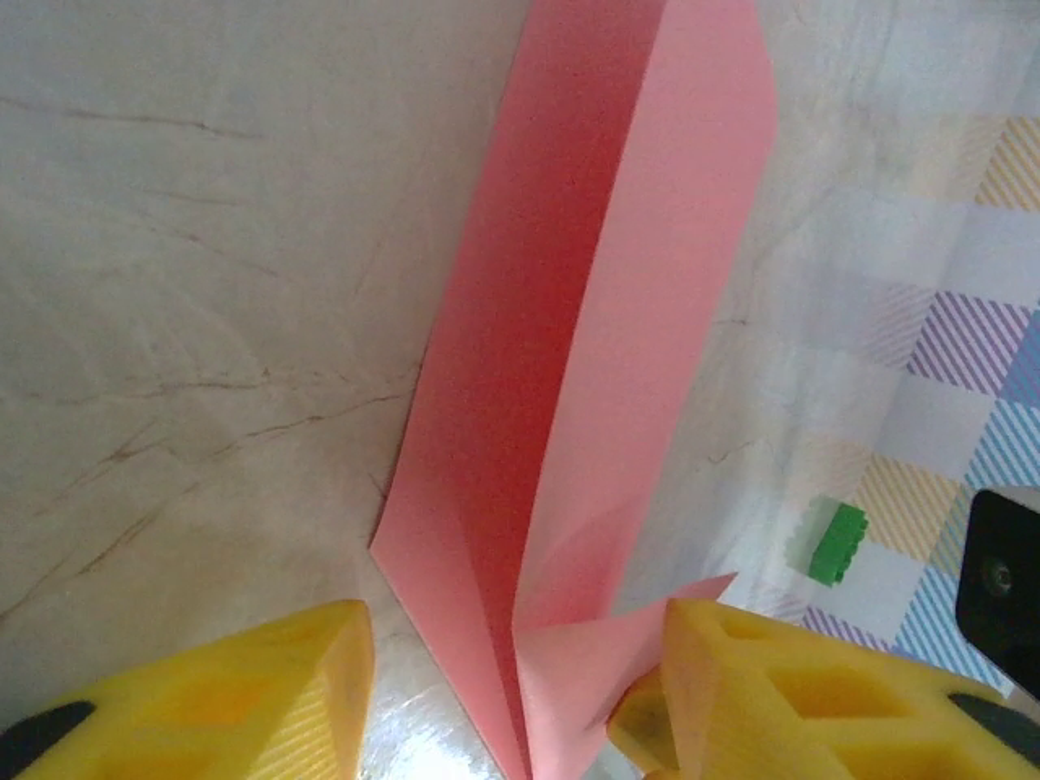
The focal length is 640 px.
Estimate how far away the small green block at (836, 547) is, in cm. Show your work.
Physical size ≈ 7.1 cm
Edge pixels: (820, 581), (857, 507)
Size in the image = √((857 − 820)² + (581 − 507)²) = 83 px
Depth = focal length × physical size / size in the image = 640 × 7.1 / 83 = 54.7 cm
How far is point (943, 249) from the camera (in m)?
0.52
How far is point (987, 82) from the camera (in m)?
0.41
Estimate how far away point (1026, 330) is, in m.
0.59
